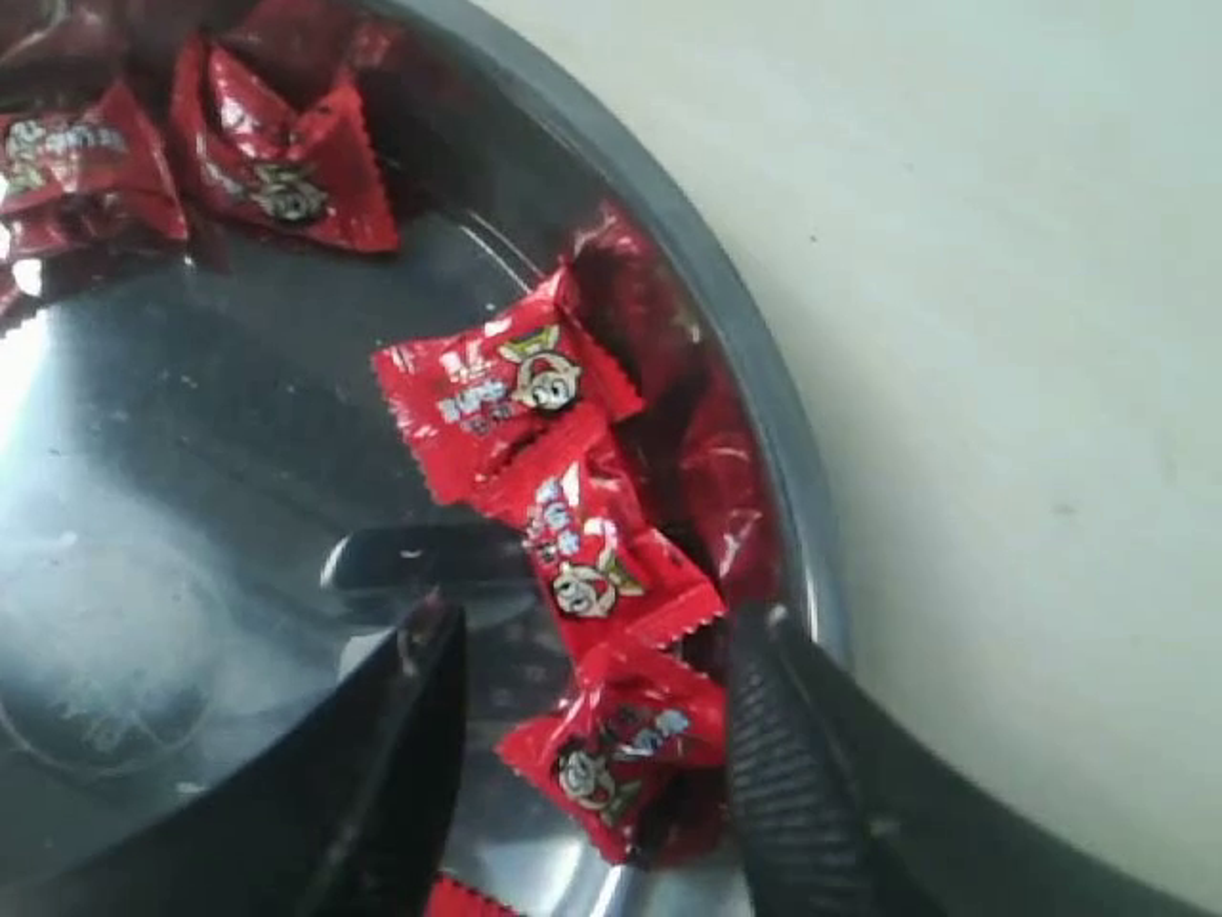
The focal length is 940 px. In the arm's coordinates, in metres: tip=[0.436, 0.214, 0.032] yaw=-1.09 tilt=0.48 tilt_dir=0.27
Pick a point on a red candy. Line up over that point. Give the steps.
Red candy: pixel (621, 747)
Where the gripper would land: (579, 635)
Gap right in the picture ≈ 0.007 m
Gap up in the picture ≈ -0.017 m
Picture right, in the arm's axes = (cos(yaw), sin(yaw)) = (cos(-1.09), sin(-1.09)) = (0.462, -0.887)
Picture up, in the arm's axes = (-sin(yaw), cos(yaw)) = (0.887, 0.462)
Move = gap right · picture right + gap up · picture up = 0.007 · (0.462, -0.887) + (-0.017) · (0.887, 0.462) = (-0.012, -0.014) m
Target = tip + move = (0.436, 0.214) + (-0.012, -0.014) = (0.424, 0.200) m
Distance to move = √((-0.012)² + (-0.014)²) = 0.018 m
Lined up to begin with (within 0.02 m)? 0.018 < 0.02, so yes
